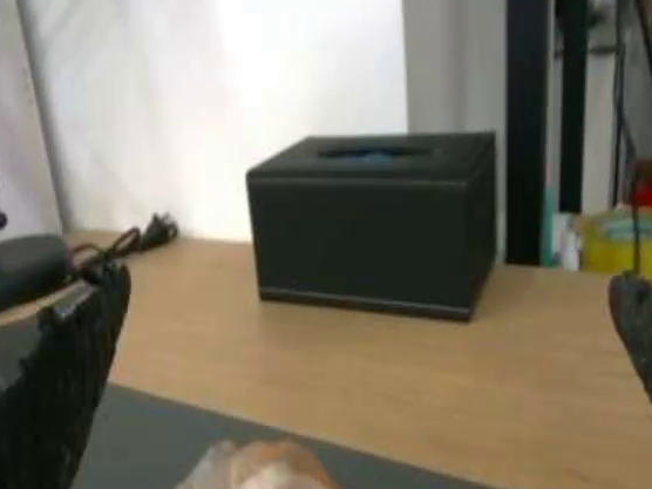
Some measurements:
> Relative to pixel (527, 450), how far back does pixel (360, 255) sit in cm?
15.6
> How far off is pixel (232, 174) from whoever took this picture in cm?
69.6
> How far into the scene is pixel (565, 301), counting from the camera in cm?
47.7
